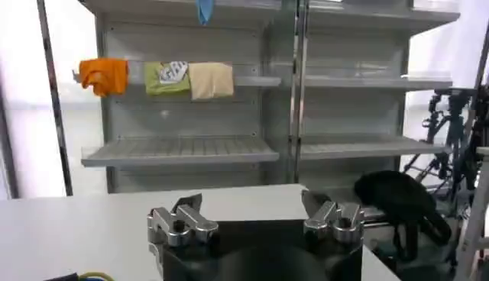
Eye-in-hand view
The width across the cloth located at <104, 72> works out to 0.184 meters.
